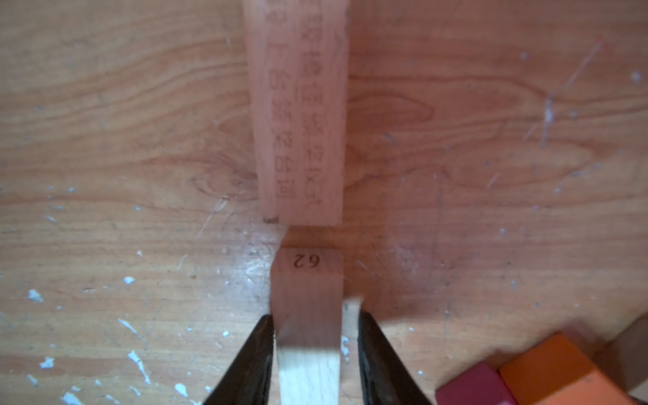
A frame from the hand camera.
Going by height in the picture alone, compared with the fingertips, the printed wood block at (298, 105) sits higher.
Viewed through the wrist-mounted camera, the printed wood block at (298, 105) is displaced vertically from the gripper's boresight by 0.082 meters up.
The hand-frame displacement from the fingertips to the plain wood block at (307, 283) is 0.004 meters left, 0.030 meters up and 0.007 meters back.
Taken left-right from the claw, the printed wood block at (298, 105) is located 0.006 meters left.
